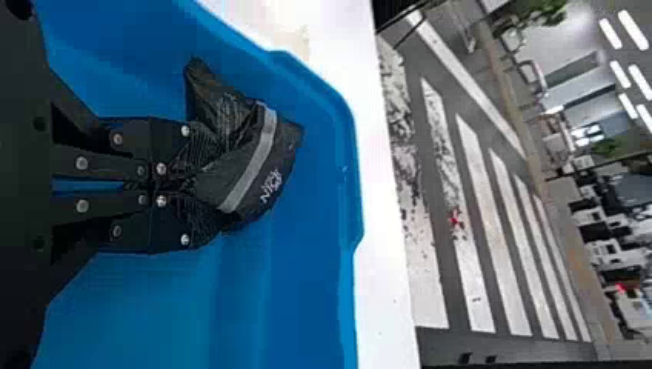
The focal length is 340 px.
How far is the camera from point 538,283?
373.0 centimetres

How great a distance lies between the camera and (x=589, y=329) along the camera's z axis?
4889 millimetres

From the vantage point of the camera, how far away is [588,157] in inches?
254.69

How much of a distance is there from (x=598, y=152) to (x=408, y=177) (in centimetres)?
632.2

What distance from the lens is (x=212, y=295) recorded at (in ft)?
0.719

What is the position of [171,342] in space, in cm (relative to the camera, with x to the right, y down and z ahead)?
(-9.2, 9.2, 19.1)

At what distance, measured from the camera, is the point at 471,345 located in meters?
2.052

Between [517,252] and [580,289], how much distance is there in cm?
274.3

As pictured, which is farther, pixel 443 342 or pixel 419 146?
pixel 419 146

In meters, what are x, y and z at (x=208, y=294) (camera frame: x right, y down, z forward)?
(-0.080, 0.073, 0.217)

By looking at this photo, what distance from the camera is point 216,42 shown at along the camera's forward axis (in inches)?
8.15

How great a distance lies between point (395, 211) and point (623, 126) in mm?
7944

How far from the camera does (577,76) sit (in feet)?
20.939

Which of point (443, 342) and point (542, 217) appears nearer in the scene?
point (443, 342)

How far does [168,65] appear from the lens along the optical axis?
216 mm

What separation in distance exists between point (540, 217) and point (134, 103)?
19.538 ft

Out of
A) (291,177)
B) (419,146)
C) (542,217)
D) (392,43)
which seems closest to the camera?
(291,177)

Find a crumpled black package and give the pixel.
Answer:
(279,163)
